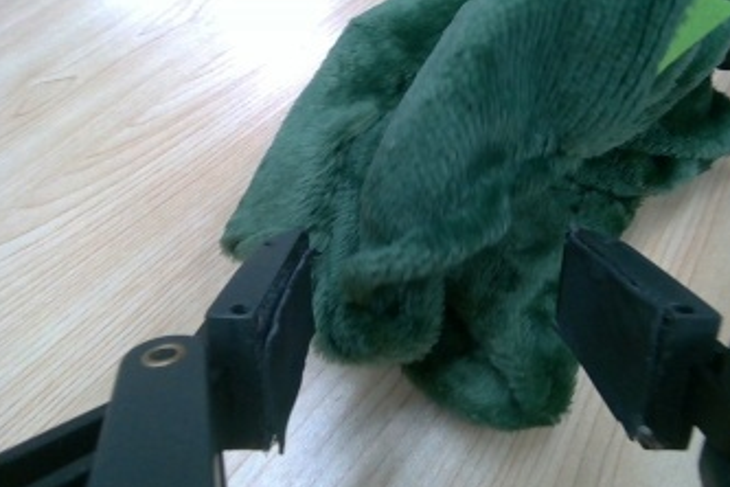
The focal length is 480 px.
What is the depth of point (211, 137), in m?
0.203
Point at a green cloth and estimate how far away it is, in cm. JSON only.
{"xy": [489, 126], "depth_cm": 10.2}
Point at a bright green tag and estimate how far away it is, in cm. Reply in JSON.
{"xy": [713, 9], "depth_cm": 9.6}
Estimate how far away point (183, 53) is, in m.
0.231
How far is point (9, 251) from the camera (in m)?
0.182
